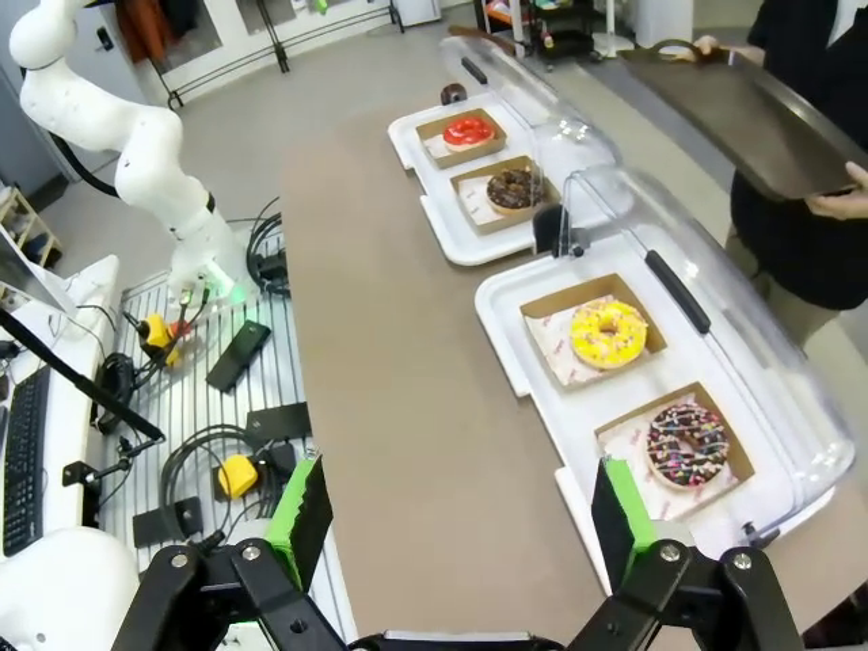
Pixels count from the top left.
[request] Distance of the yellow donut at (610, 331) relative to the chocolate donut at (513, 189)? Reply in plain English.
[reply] Going straight from the chocolate donut at (513, 189) to the yellow donut at (610, 331) covers 295 mm.
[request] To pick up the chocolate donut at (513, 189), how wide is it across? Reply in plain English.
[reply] The real-world width of the chocolate donut at (513, 189) is close to 82 mm.
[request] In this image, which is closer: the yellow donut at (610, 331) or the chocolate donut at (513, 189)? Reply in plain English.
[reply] Of the yellow donut at (610, 331) and the chocolate donut at (513, 189), the lower depth value goes to the yellow donut.
